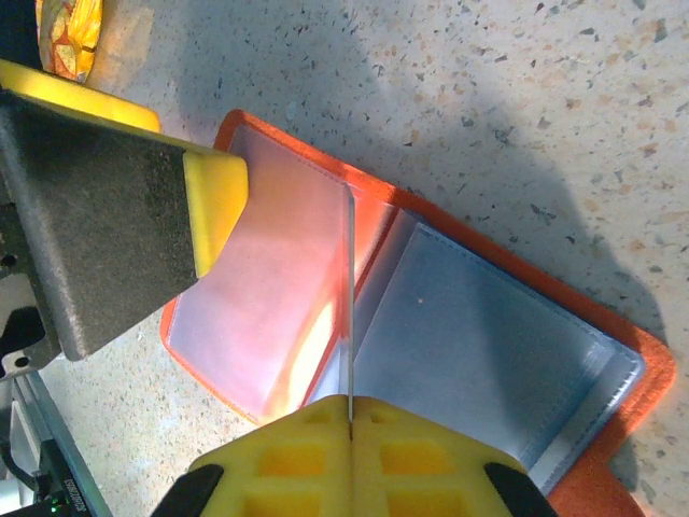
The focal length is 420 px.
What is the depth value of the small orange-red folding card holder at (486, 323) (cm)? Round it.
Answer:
Its depth is about 11 cm.
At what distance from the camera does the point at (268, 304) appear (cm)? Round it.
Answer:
I'd estimate 15 cm.
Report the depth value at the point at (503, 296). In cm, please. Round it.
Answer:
Somewhere near 10 cm.
